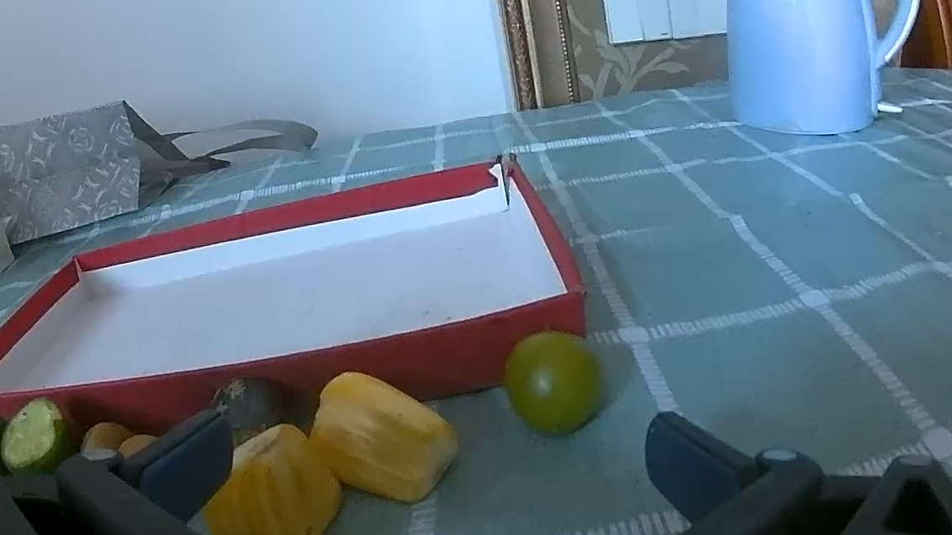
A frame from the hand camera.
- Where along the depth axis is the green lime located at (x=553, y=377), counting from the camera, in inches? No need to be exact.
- 8 in.
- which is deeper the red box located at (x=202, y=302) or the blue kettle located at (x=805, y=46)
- The blue kettle.
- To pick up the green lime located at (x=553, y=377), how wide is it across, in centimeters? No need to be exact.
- 3 cm.
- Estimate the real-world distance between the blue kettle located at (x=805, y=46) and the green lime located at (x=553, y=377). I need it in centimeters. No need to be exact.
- 44 cm.
